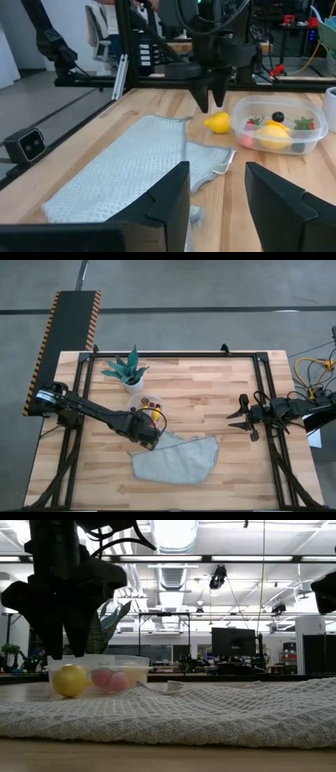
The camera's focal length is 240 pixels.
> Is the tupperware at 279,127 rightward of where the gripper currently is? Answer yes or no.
Yes
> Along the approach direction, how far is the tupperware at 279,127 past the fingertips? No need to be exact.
279 millimeters
